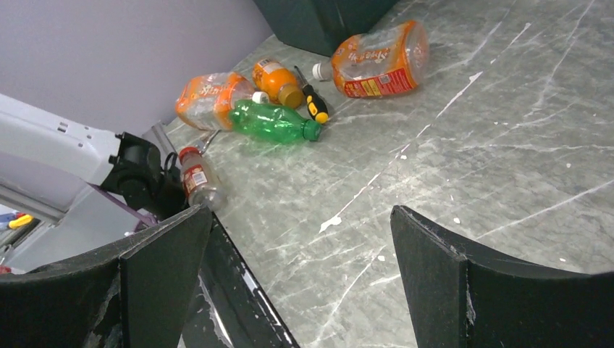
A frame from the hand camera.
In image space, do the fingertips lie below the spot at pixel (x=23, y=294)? no
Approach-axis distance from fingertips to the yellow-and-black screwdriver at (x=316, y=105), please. ~33.4 centimetres
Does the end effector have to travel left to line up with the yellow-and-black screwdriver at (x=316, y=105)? no
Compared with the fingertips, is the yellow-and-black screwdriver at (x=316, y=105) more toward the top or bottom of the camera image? top
